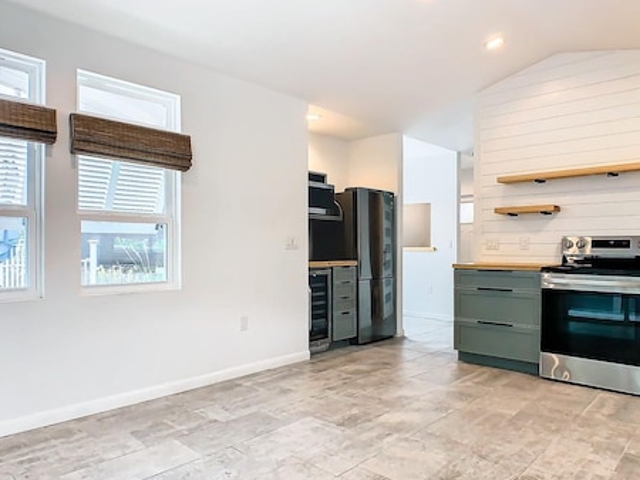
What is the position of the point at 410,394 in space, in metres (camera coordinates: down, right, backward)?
(1.12, 0.65, -3.44)

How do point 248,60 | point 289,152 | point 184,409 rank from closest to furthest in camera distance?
point 184,409, point 248,60, point 289,152

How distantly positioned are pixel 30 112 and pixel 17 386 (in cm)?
159

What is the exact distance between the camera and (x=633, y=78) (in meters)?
3.99

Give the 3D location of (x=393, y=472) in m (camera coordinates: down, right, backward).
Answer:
(1.09, 0.34, -2.21)

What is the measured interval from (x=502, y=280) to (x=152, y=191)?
2995 mm

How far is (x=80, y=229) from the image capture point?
2.94 metres

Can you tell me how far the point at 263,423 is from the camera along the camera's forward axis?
110 inches

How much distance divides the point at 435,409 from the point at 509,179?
235 cm

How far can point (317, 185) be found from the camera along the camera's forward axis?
5116 mm

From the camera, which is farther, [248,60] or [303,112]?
[303,112]

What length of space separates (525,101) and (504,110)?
196 mm

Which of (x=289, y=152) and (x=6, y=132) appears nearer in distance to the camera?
(x=6, y=132)

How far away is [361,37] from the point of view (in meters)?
3.50

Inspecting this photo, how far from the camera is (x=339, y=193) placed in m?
5.48

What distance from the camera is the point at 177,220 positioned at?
352 centimetres

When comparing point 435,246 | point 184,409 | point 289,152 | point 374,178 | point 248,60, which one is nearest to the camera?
point 184,409

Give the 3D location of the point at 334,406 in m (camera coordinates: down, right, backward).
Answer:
(1.12, 0.09, -3.13)

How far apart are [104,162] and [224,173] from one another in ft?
3.19

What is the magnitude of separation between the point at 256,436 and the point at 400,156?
4.16m

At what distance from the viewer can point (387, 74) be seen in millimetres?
4161

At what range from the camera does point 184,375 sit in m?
3.48

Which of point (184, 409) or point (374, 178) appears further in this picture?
point (374, 178)
